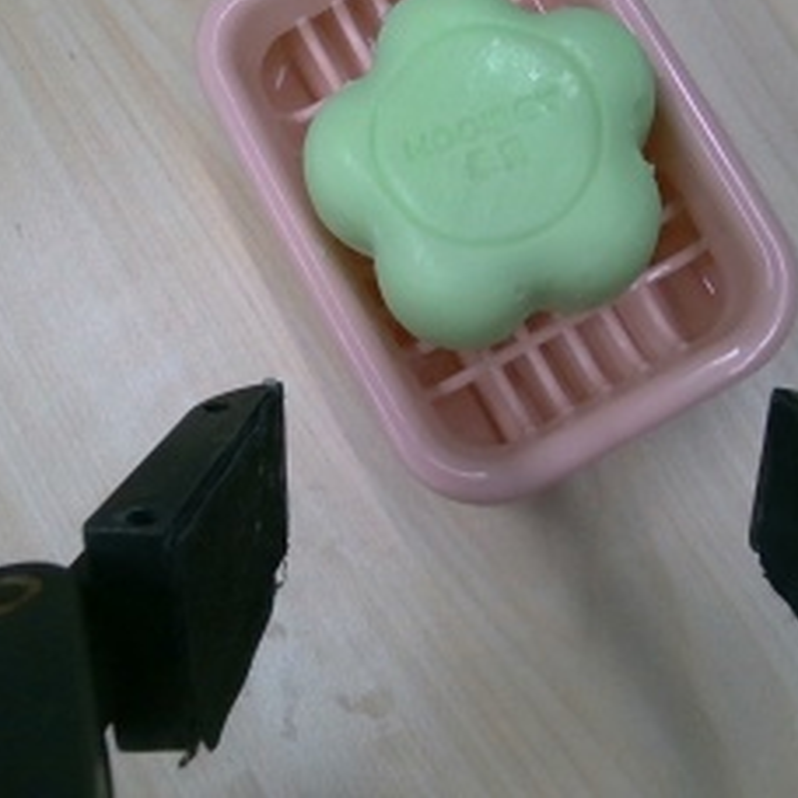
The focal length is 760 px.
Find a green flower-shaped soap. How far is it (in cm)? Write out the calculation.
Position in the image: (477, 169)
Endpoints: (305, 171), (637, 153)
Apparent span = √((637 - 305)² + (171 - 153)²) = 332 px
Actual span ≈ 5.8 cm
Depth = focal length · actual span / apparent span = 760 · 5.8 / 332 = 13.3 cm
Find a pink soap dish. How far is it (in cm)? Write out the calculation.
Position in the image: (505, 414)
Endpoints: (305, 277), (679, 70)
Apparent span = √((679 - 305)² + (277 - 70)²) = 427 px
Actual span ≈ 8.2 cm
Depth = focal length · actual span / apparent span = 760 · 8.2 / 427 = 14.6 cm
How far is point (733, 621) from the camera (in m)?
0.166
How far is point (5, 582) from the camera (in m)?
0.066
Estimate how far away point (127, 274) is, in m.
0.182
